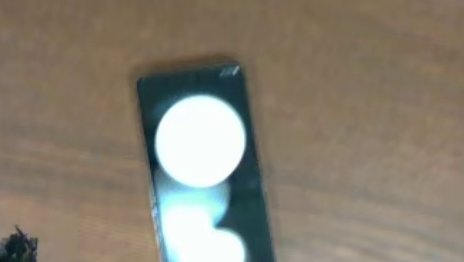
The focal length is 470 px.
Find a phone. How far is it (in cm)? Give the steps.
Pixel: (210, 215)
Edge pixels: (152, 205), (262, 187)
Size in pixels = √((262 − 152)² + (205 − 187)²) = 111 px
Actual size ≈ 7.2 cm
Distance = focal length × actual size / size in pixels = 470 × 7.2 / 111 = 30.5 cm
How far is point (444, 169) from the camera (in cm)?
33.6
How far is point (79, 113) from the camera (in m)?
0.294
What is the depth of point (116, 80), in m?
0.300
